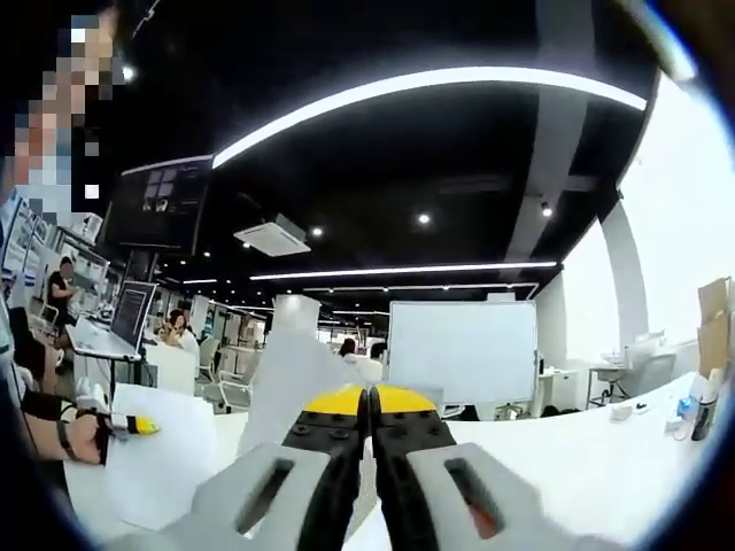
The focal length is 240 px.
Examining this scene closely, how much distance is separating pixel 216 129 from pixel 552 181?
379.2 centimetres

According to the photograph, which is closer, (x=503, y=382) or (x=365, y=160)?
(x=503, y=382)

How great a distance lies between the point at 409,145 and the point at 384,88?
1.016 metres

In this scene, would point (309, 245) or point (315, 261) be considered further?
point (315, 261)

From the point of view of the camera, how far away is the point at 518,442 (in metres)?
0.530

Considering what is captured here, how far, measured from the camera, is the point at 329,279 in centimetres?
503.3

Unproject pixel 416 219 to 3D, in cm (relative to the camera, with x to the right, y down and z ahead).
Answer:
(69.4, -84.9, 336.7)

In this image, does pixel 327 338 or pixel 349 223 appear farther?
pixel 327 338

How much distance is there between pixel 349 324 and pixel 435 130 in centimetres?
391.7

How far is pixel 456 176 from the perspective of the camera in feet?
8.084

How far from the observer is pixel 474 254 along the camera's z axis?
4.073m

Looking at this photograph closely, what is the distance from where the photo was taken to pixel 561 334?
3.356 m

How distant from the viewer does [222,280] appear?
4700 mm

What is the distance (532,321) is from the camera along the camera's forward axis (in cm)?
118.9

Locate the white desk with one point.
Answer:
[574, 459]

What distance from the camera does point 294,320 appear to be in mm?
4802

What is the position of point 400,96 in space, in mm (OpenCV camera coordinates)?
(278, -1569, 1643)

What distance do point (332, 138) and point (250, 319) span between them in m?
4.347
